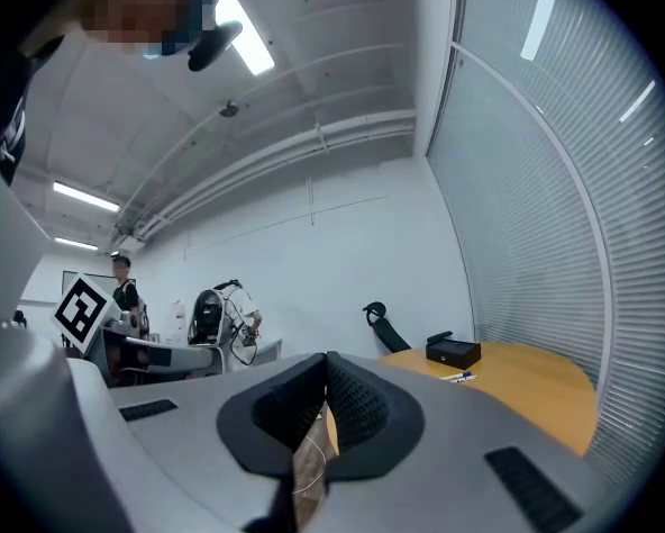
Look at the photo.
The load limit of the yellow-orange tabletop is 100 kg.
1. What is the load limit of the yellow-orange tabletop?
The load limit of the yellow-orange tabletop is 100 kg.
2. Distance between the surface at column 316, row 206 and the black box at column 454, row 350 please
Answer in a sentence.
Between the surface at column 316, row 206 and the black box at column 454, row 350, the distance is 2.03 m.
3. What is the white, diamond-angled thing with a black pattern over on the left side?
It is a square marker board with a black-and-white coded pattern.
4. Compare the depth of the surface at column 459, row 274 and the surface at column 316, row 206. Which is farther? Answer in a sentence.
Between the surface at column 459, row 274 and the surface at column 316, row 206, the object deeper in the scene is the surface at column 316, row 206.
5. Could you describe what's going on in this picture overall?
This is a wide-angle view of a bright, white-walled room, with black gripper jaws in the foreground over a grey surface. A rounded yellow-orange tabletop and a glass partition with blinds are on the right, and people are near desks on the left. Part of another person is at the top left, close to the camera.
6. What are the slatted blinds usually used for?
They are normally used to control light and give privacy.
7. Please determine whether the surface at column 419, row 133 is closer to the camera than the black box at column 454, row 350. Return a boolean.
False
